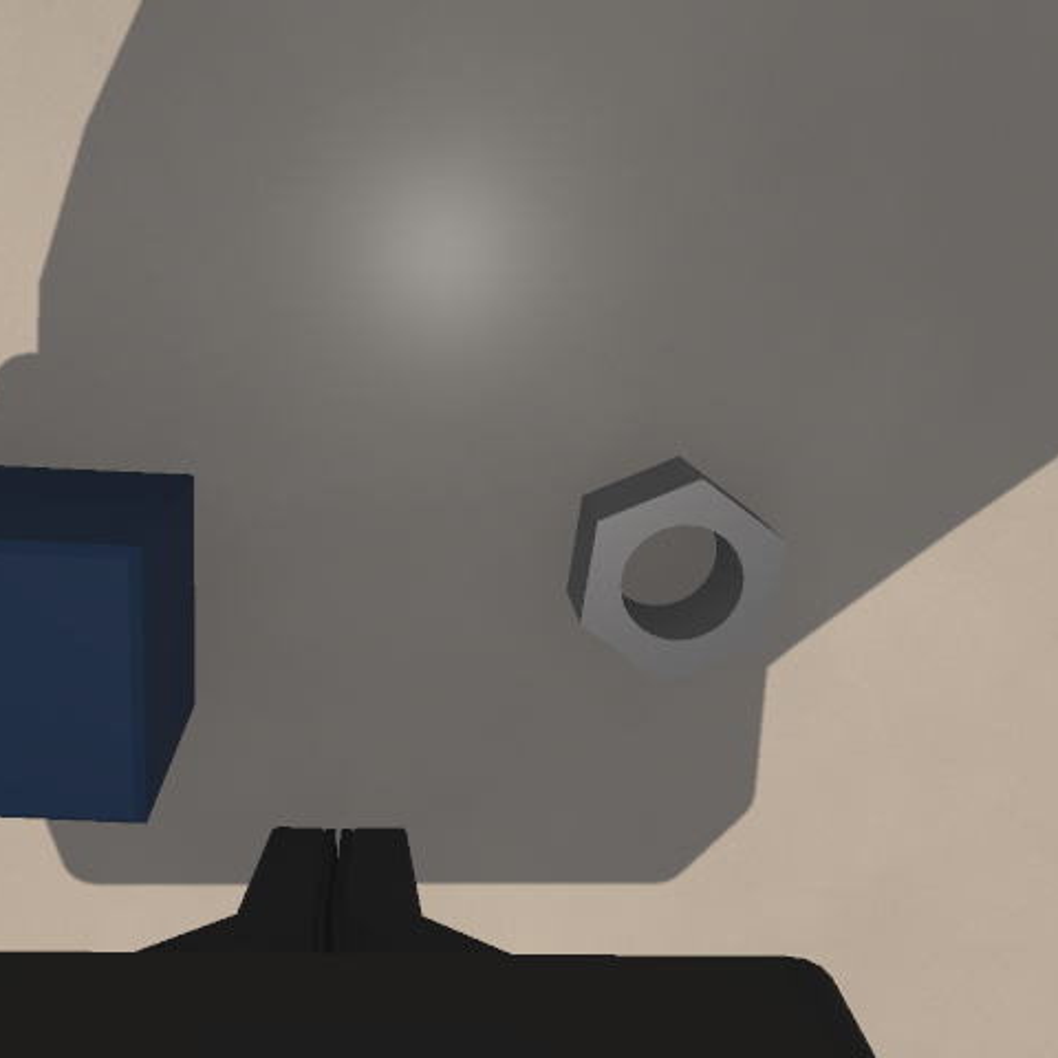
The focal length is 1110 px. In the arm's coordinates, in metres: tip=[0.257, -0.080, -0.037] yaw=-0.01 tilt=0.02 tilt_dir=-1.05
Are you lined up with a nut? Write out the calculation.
Nut: at (697, 616)
Where the gripper would land: (349, 780)
Offset right in the image ≈ 0.051 m
Offset up in the image ≈ 0.030 m
Image right, in the arm's axes = (cos(yaw), sin(yaw)) = (cos(-0.01), sin(-0.01)) = (1.000, -0.010)
Image up, in the arm's axes = (-sin(yaw), cos(yaw)) = (0.010, 1.000)
Move = offset right × image right + offset up × image up = 0.051 × (1.000, -0.010) + 0.030 × (0.010, 1.000) = (0.051, 0.029) m
Target = tip + move = (0.257, -0.080) + (0.051, 0.029) = (0.308, -0.051) m
Distance to move = √(0.051² + 0.029²) = 0.059 m
Lined up (within 0.02 m)? 0.059 ≥ 0.02, so no
